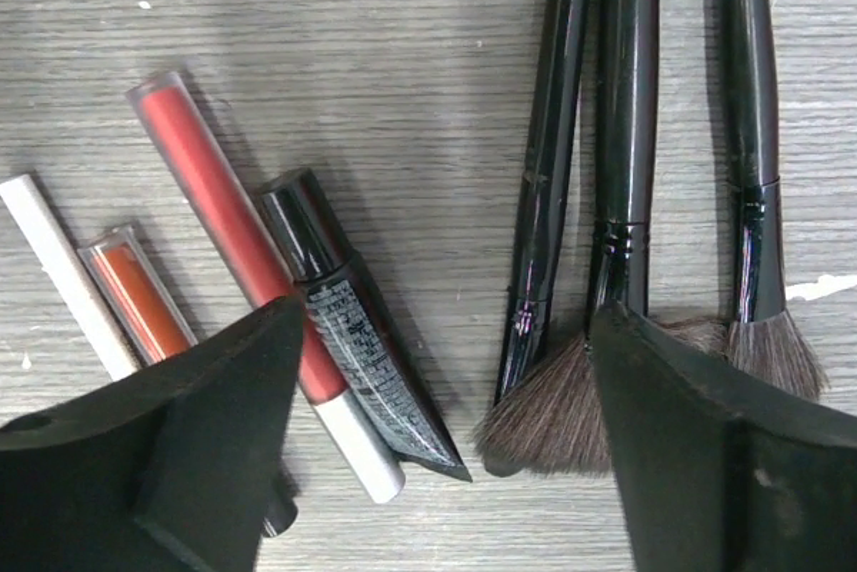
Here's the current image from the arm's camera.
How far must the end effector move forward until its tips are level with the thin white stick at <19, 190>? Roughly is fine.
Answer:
Around 0.03 meters
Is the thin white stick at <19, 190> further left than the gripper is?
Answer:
Yes
